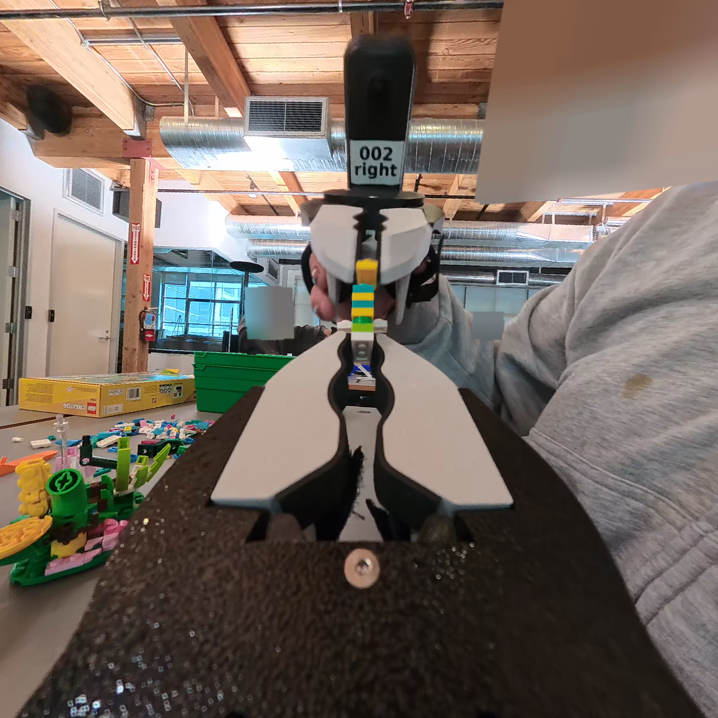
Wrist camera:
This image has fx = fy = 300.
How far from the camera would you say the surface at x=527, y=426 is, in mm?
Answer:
308 millimeters.
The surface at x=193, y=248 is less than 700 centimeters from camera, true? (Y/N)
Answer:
Y.
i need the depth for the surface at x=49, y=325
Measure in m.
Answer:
3.703 meters.
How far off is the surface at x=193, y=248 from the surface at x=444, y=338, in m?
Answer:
5.511 meters.
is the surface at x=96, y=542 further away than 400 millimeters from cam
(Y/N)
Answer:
N.
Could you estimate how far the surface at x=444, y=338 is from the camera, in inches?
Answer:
12.4 inches.
